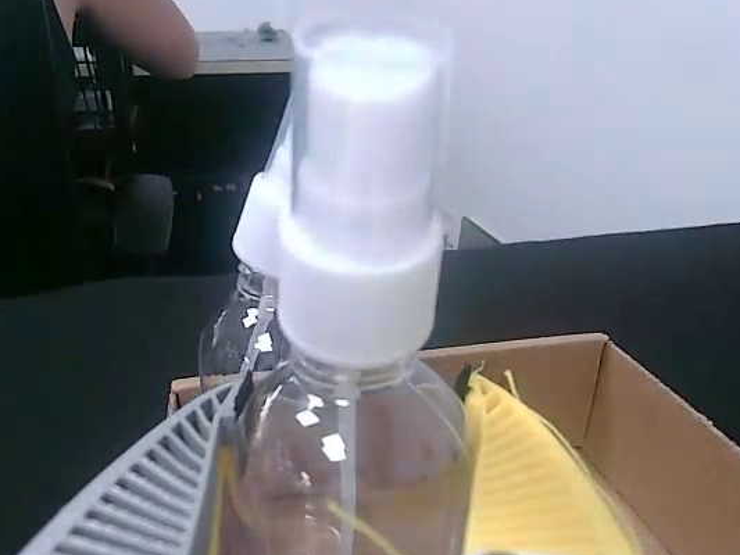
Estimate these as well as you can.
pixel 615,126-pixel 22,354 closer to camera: Pixel 22,354
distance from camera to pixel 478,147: 1.322 metres
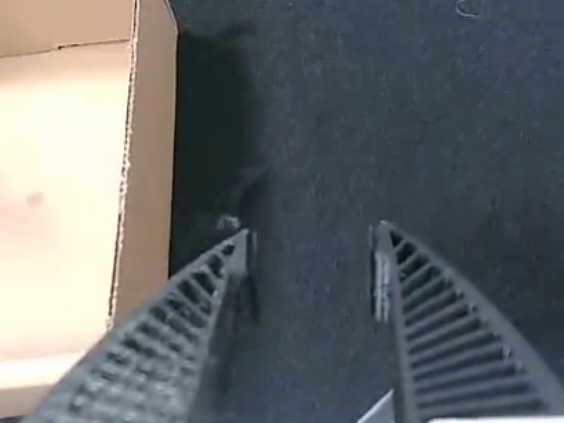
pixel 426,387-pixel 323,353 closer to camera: Pixel 426,387
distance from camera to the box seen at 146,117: 0.202 metres
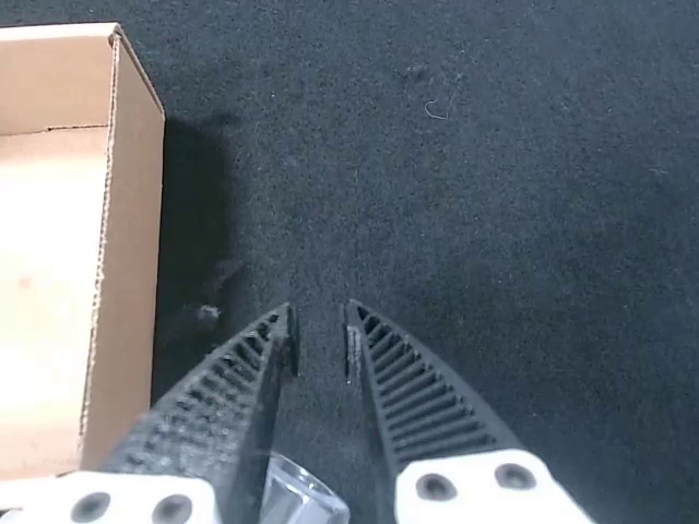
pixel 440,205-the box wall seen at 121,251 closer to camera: The box wall seen at 121,251
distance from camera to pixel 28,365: 0.188 metres
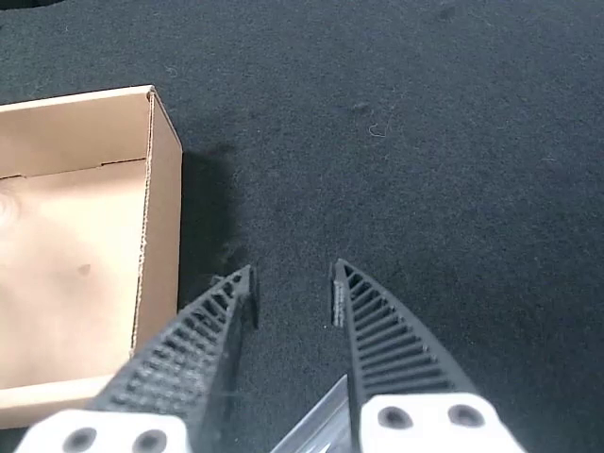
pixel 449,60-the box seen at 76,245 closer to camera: The box seen at 76,245
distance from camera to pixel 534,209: 0.219 metres
